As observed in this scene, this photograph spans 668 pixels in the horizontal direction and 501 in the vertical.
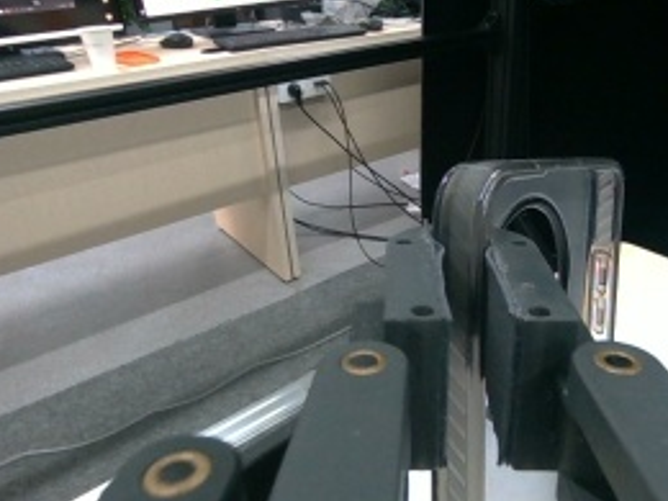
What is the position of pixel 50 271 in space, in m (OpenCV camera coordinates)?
(-0.989, 0.070, 2.117)

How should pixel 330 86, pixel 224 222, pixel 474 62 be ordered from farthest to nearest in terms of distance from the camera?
pixel 224 222
pixel 330 86
pixel 474 62

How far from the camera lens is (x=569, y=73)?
4.121 ft

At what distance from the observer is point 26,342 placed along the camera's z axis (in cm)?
176.1

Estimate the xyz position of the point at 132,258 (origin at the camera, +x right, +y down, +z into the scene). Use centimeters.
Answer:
(-72.3, 2.6, 214.6)

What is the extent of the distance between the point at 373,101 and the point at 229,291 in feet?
2.528

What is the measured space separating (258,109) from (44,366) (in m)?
0.921

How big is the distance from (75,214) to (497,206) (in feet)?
5.014

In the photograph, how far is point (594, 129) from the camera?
1.248 m

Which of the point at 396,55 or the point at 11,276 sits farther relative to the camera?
the point at 11,276

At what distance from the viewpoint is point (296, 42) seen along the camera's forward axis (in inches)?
62.79

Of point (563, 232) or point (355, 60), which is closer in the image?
point (563, 232)

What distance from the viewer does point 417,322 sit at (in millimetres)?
78

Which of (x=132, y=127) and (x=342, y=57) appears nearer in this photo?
(x=342, y=57)

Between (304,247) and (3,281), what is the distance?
1031mm

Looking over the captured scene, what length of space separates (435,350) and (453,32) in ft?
4.548

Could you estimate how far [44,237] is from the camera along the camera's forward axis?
1.468 m

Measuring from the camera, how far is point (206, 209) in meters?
1.652

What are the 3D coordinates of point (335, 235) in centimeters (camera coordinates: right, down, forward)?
(1.2, -5.9, 214.1)

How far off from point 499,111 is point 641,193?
1.362ft

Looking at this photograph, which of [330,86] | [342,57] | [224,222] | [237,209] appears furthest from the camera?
[224,222]

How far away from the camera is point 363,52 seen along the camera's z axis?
1183 mm

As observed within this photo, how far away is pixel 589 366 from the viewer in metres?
0.067
